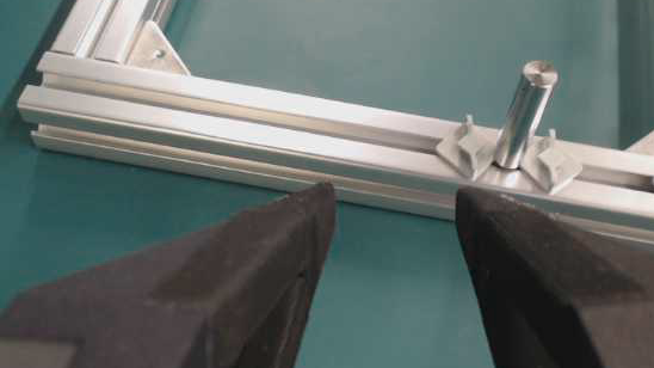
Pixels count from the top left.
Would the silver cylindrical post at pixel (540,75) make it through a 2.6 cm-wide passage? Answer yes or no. Yes
